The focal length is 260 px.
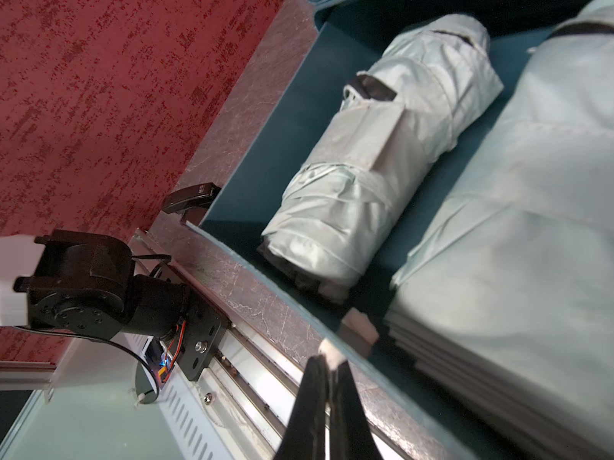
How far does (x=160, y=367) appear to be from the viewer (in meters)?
0.341

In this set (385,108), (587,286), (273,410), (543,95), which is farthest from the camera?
(273,410)

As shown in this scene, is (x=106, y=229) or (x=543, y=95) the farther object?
(x=106, y=229)

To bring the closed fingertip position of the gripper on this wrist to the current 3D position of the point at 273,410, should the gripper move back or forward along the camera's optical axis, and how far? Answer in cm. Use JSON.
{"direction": "forward", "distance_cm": 13.5}

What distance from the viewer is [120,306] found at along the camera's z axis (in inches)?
10.54

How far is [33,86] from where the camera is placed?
451 millimetres

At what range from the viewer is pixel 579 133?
2.95 inches

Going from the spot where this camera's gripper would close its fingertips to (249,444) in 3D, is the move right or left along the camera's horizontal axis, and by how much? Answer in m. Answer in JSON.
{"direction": "left", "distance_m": 0.057}

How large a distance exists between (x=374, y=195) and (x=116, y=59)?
620 millimetres

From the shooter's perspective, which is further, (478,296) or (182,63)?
(182,63)

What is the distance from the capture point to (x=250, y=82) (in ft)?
1.848

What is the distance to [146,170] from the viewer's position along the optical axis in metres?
0.582

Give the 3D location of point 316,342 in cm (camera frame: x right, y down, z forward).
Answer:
(0.9, 9.2, 22.9)

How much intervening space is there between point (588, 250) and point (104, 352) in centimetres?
58.6

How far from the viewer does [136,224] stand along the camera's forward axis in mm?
594

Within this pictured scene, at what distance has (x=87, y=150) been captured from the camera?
0.512m

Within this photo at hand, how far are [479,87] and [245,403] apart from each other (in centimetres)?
29.3

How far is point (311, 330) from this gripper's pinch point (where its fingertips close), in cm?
14.5

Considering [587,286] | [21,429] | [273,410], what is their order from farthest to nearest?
1. [21,429]
2. [273,410]
3. [587,286]

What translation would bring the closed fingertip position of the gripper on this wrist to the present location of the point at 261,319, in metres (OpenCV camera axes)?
(-0.055, 0.039, 0.184)

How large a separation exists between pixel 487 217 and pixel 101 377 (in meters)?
0.552

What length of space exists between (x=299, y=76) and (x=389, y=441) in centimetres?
23.1

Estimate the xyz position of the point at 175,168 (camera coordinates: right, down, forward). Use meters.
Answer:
(-0.300, -0.133, 0.618)

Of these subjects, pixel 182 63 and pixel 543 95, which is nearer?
pixel 543 95

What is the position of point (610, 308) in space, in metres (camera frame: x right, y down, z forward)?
(0.074, 0.018, 0.057)

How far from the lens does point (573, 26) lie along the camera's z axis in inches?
3.40

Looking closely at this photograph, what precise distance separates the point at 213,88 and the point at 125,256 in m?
0.488
